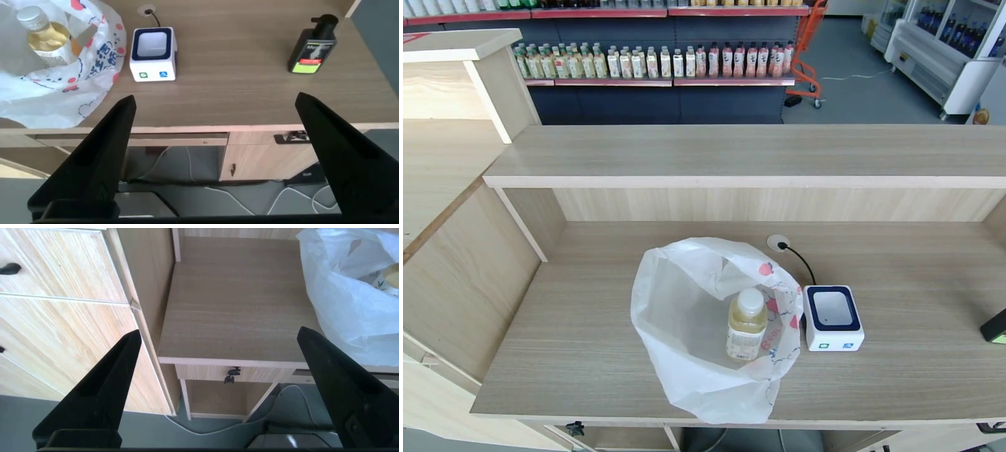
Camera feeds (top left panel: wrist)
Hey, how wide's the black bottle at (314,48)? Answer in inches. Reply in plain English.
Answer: The width across the black bottle at (314,48) works out to 2.7 in.
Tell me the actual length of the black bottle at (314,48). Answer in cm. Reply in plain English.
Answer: The span of the black bottle at (314,48) along its longest direction is 13.1 cm.
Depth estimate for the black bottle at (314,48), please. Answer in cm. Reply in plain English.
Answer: The black bottle at (314,48) has a depth from the camera of 40.2 cm.
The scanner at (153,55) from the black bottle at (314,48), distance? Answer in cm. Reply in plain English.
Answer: Taking depth into account, the scanner at (153,55) and the black bottle at (314,48) are 32.9 cm apart.
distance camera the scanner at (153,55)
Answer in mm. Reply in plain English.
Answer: The scanner at (153,55) has a depth from the camera of 437 mm.
